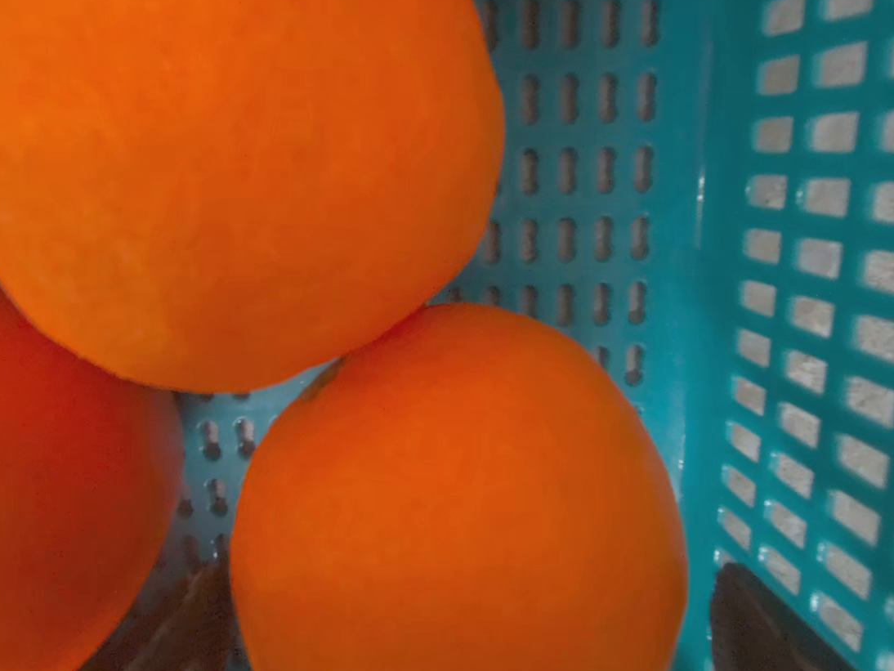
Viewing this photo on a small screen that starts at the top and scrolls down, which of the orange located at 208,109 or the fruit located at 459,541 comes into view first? the orange
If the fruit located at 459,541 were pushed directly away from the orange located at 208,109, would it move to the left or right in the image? right
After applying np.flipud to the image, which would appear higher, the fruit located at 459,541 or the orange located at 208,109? the fruit
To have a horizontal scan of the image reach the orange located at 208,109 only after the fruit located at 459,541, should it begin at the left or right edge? right
